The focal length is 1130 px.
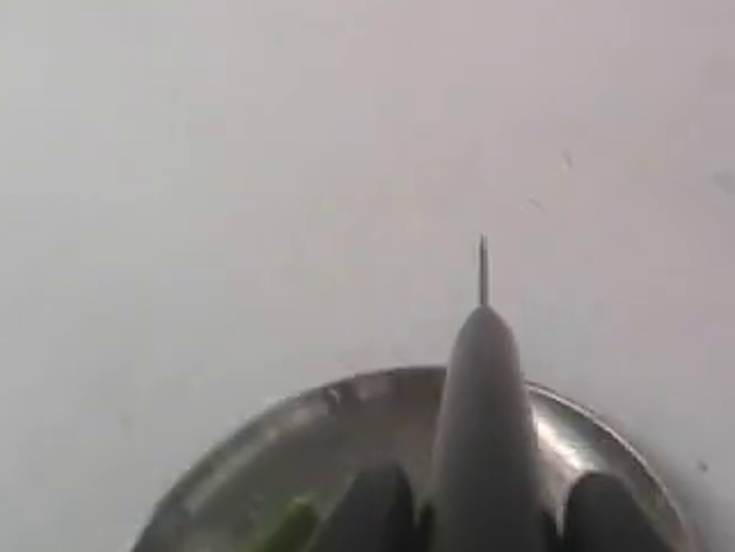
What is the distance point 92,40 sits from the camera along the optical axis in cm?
87.9

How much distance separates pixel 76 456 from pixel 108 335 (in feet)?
0.27

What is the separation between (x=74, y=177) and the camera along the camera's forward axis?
0.77 meters

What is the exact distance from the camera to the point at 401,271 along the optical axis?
0.63 m

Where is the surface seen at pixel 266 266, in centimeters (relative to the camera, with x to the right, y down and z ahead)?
(-5.8, -0.5, 65.9)

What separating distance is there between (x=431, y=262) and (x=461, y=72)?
6.75 inches

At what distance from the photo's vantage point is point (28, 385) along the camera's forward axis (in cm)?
64.2

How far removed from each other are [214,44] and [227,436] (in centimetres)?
36.4

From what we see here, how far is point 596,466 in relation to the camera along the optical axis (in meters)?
0.50

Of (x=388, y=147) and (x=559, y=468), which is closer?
(x=559, y=468)

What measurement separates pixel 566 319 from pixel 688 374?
0.234 ft

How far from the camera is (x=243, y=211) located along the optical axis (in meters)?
0.70

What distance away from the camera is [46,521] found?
57.4 centimetres

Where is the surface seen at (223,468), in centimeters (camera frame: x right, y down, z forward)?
(-6.9, 9.2, 55.7)

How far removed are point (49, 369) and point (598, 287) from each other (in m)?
0.30

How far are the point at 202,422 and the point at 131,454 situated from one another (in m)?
0.04

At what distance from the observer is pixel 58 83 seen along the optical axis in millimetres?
850

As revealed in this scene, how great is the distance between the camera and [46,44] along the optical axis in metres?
0.89

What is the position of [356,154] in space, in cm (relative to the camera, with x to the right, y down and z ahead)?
(-0.7, -7.6, 71.0)

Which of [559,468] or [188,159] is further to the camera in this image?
[188,159]

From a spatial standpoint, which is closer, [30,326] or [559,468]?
[559,468]
